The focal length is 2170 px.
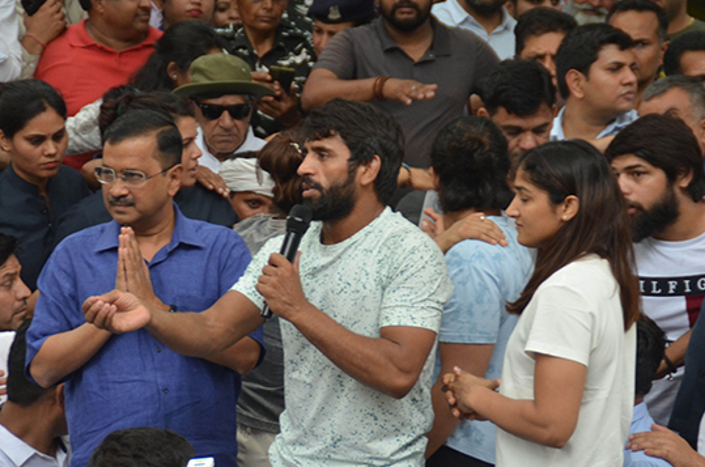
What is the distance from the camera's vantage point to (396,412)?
6.05 m

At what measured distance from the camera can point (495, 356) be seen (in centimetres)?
673

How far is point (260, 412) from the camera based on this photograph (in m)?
8.07

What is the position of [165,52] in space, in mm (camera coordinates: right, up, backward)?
(-926, 893, -10775)

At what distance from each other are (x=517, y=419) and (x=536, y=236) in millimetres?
559

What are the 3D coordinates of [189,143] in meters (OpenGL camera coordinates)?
(-0.64, 0.35, -8.50)

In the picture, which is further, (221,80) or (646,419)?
(221,80)

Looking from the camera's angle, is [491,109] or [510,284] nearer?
[510,284]

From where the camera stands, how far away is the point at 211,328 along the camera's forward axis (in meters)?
6.24

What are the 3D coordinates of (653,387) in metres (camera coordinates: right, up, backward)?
(1.13, -0.58, -8.16)

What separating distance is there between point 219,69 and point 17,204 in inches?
52.9

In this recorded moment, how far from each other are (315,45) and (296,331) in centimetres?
632

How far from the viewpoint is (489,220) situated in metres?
6.85

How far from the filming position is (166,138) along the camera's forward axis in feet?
22.7

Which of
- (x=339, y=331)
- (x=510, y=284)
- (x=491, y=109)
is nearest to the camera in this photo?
(x=339, y=331)

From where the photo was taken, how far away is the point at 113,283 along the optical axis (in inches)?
263

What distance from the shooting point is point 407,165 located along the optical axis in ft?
33.6

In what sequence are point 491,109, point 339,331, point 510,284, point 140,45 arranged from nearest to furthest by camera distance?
point 339,331
point 510,284
point 491,109
point 140,45

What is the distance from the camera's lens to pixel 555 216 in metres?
5.60

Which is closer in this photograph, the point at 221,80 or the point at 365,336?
the point at 365,336

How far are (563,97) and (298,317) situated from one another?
16.0ft

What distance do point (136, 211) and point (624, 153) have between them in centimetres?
221

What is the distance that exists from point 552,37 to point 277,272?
19.9 feet
